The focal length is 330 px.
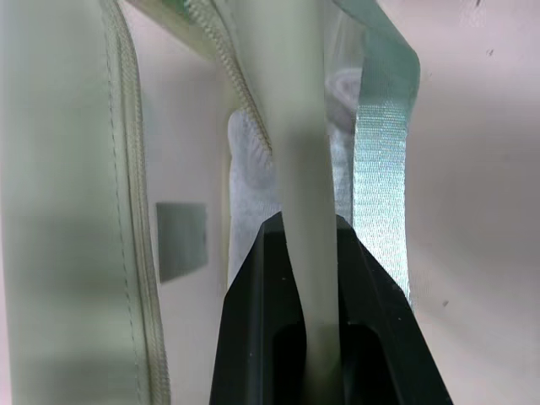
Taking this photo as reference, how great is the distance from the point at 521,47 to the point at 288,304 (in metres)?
0.214

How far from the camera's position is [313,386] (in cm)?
5.8

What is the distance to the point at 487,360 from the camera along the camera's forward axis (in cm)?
19.1

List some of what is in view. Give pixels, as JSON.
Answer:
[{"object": "pouch", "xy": [304, 169]}]

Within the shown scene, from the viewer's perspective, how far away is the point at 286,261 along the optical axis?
66mm

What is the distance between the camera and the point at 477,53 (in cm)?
18.9

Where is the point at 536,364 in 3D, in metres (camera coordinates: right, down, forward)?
(0.149, 0.092, 0.184)

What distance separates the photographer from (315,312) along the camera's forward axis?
5.8 cm

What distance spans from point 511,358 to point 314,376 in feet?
0.633

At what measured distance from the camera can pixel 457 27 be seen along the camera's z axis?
0.629 ft

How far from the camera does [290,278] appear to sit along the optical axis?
2.49 inches

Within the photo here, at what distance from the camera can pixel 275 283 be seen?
62mm

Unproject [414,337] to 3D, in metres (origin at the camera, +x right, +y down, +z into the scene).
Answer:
(0.024, 0.023, 0.056)

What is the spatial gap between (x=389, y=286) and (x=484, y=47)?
0.192 metres
